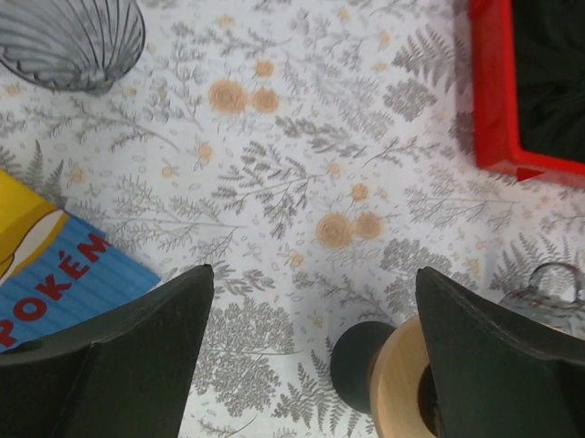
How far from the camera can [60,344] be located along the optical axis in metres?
0.079

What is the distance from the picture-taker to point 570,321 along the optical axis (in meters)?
0.353

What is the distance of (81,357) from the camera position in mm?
71

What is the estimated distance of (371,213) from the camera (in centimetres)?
43.4

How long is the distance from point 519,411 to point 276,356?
32.9 centimetres

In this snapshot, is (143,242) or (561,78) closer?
(143,242)

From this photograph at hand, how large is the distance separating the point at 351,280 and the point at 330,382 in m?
0.104

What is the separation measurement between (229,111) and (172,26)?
0.109m

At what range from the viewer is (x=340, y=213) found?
425mm

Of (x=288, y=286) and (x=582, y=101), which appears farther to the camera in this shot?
(x=582, y=101)

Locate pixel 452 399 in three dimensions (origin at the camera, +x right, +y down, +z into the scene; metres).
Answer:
(0.045, 0.051, 0.106)

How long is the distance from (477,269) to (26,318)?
446mm

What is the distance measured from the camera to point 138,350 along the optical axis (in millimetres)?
91

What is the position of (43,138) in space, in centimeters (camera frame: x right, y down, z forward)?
(-22.6, -7.4, 37.3)

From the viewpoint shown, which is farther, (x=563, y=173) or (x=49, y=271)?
(x=563, y=173)

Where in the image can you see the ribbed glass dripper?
[64,41]

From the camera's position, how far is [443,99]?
49.0 centimetres

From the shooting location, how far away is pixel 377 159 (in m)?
0.449
